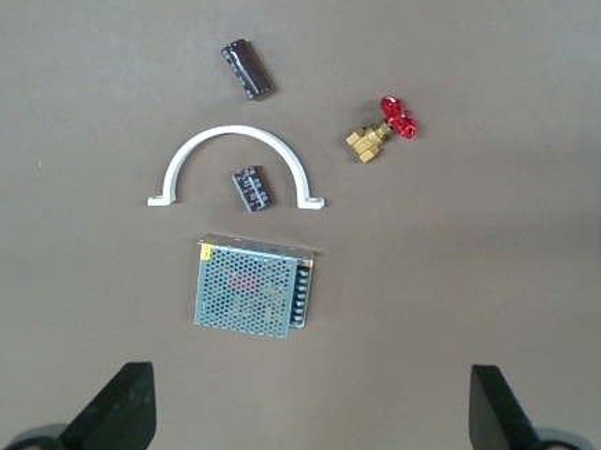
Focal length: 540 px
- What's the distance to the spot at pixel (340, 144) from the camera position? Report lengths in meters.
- 0.605 m.
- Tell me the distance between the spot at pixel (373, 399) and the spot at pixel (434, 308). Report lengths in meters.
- 0.142 m.
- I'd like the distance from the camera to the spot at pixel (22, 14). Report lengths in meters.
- 0.612 m.
